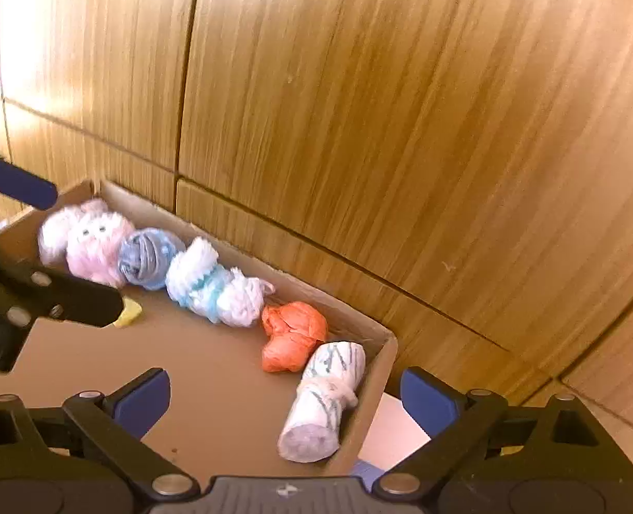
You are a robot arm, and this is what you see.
- Relative to the camera, is the orange ball at (290, 333) nearer than the point at (1, 183)?
- No
- Guess how far the white patterned roll at (323, 400) is from the lens. In centimetres, please. Round it.
- Approximately 23 centimetres.
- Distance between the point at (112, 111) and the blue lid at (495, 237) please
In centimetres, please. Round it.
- No blue lid in view, so I can't say.
- Does this frame include the grey-blue ball?
- Yes
- Does the photo show a cardboard box?
- Yes
